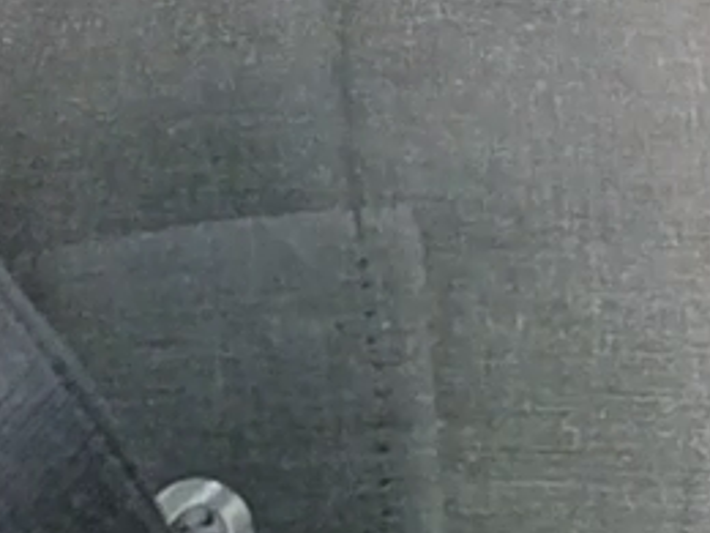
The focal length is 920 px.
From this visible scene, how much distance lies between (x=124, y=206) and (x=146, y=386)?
28 millimetres

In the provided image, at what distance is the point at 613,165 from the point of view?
0.392ft

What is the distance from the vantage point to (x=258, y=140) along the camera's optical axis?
121mm

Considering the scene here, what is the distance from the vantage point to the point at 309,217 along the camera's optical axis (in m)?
0.112

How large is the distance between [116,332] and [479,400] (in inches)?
1.72

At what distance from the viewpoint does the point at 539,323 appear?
0.112 m

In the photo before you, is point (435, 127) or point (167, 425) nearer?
point (167, 425)

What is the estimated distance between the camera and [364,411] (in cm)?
10.1

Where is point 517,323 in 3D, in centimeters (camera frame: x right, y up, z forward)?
(2.0, -0.7, 11.2)

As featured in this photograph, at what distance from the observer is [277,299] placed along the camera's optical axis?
0.106 metres

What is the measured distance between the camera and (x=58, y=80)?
0.127m

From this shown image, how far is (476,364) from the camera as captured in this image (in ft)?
0.364

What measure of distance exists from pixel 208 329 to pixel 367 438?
0.022 meters

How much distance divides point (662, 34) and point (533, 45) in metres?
0.019

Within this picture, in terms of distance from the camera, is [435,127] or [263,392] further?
[435,127]

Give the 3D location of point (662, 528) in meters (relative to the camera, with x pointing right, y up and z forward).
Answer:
(0.037, -0.031, 0.104)

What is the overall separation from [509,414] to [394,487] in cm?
1.9

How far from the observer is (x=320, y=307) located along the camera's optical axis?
0.106 metres

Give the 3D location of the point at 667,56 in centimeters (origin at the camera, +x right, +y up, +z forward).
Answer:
(4.4, 3.1, 12.5)

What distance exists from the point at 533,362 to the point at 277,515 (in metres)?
0.037
